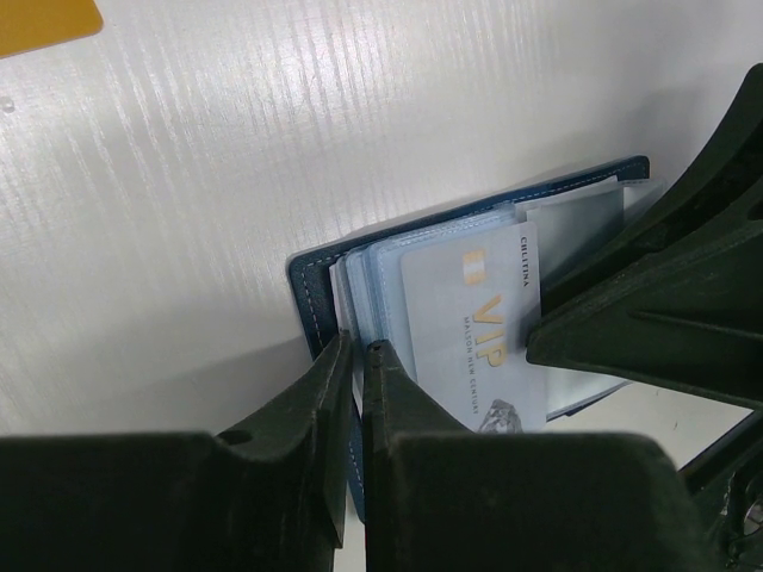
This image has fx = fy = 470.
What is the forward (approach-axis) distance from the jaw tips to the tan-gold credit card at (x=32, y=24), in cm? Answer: 2.9cm
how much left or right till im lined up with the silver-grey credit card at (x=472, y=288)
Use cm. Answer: right: 3.6cm
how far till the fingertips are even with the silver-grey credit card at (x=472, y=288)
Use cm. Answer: 2.2cm
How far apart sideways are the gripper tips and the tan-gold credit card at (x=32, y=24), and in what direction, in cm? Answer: left: 7.1cm
